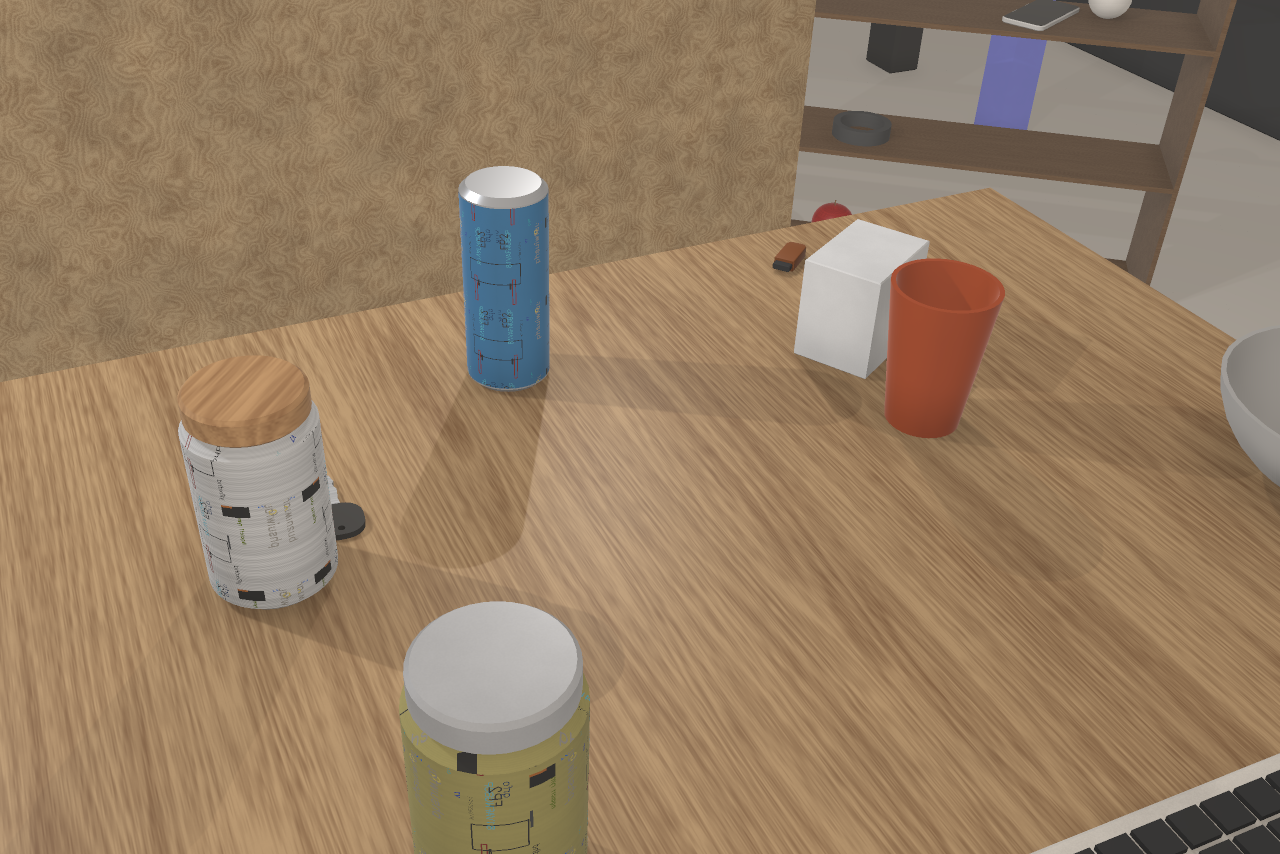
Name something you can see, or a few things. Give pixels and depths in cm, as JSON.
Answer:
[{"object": "plug", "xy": [789, 257], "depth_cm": 95.2}]

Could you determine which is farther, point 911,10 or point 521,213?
point 911,10

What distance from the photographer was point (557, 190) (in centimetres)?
126.6

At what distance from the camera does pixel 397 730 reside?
0.579 meters

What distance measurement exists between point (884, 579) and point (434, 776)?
0.315 metres

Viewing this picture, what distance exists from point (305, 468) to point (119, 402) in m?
0.246

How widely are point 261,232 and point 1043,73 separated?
2.512m

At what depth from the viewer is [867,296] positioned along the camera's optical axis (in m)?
0.803

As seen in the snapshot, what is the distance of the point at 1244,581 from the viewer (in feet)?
2.244

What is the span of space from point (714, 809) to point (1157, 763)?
0.677 feet

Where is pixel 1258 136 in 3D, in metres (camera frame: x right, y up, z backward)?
(1.395, 0.655, -2.862)

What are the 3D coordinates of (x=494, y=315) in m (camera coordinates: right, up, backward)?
(-0.088, 0.068, -0.771)

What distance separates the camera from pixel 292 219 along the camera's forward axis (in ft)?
3.800

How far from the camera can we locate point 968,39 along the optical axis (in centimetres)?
334.8

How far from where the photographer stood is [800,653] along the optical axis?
628 millimetres

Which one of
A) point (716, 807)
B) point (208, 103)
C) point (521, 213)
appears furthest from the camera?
point (208, 103)

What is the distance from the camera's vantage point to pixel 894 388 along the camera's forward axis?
0.775m

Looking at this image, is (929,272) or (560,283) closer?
(929,272)
